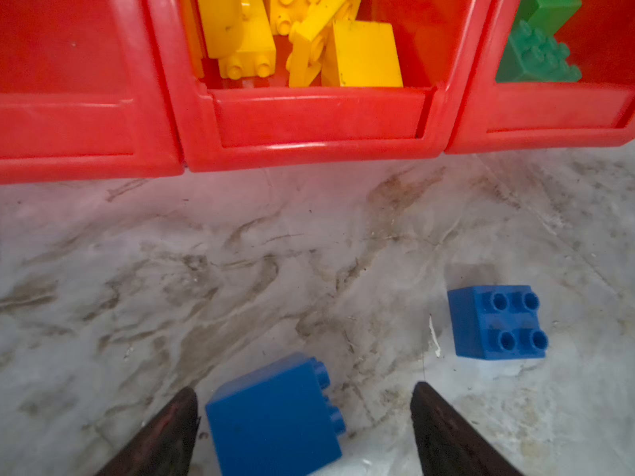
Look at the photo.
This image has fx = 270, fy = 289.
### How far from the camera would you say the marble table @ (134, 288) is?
Depth: 11.8 cm.

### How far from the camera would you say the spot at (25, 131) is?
Depth: 9.2 cm.

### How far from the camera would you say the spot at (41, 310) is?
Depth: 10.8 cm.

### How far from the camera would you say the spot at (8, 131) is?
Depth: 9.0 cm.

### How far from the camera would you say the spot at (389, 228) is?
Depth: 15.1 cm.

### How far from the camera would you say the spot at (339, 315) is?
Depth: 13.2 cm.

